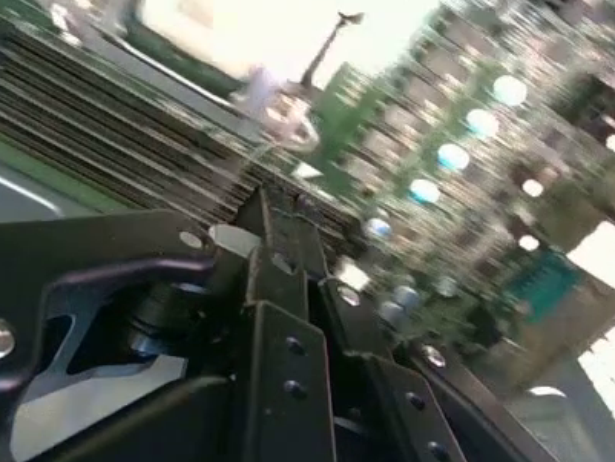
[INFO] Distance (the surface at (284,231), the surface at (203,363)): 42 mm
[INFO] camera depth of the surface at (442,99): 205 mm
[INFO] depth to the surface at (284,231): 137 mm
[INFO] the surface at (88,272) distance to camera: 86 mm
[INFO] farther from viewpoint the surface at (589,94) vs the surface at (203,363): The surface at (589,94)
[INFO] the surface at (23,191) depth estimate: 203 mm
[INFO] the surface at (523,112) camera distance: 211 mm
